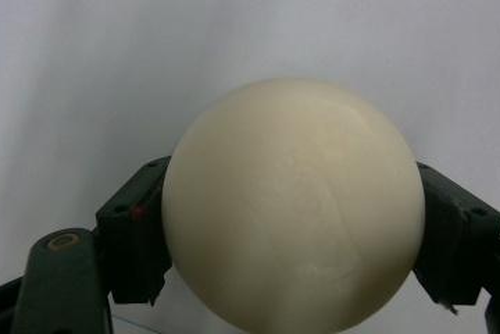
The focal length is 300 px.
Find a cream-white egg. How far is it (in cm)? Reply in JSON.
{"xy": [293, 206], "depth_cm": 6.7}
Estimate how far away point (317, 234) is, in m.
0.067
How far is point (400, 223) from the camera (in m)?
0.070
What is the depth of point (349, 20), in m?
0.098
